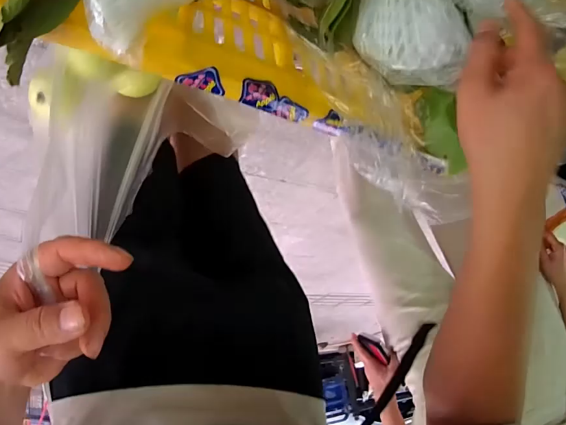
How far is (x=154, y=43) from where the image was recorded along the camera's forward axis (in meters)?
0.25

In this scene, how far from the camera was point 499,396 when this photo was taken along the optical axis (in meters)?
0.30

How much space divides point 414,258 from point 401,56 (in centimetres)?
49.5

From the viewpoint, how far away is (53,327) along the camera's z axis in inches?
7.66

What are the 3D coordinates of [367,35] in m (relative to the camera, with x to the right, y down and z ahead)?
(0.077, -0.153, 0.322)

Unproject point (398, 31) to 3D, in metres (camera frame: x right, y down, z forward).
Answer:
(0.101, -0.151, 0.306)

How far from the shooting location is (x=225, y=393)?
15.09 inches

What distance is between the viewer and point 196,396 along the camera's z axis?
14.69 inches

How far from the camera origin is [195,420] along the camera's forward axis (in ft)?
1.19

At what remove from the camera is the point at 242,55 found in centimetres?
29.3

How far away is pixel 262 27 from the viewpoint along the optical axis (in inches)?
12.90

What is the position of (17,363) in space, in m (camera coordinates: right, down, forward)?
(-0.173, 0.107, 0.211)

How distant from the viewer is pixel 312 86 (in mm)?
326
